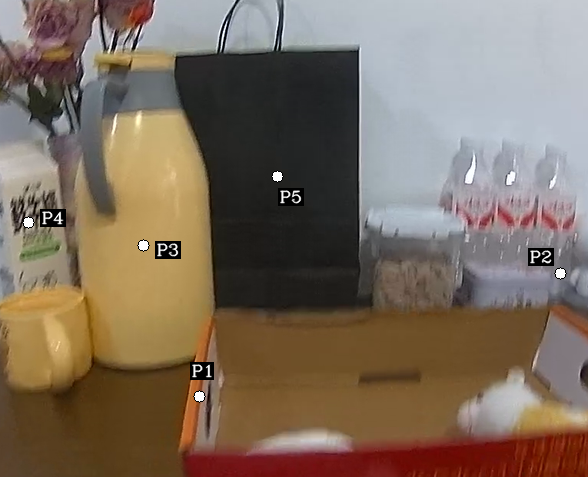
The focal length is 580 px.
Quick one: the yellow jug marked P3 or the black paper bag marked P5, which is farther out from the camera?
black paper bag

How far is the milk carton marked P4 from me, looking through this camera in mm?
600

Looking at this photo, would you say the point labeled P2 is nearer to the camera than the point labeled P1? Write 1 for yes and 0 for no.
0

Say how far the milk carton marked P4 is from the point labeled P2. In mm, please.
704

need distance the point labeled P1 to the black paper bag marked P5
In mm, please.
371

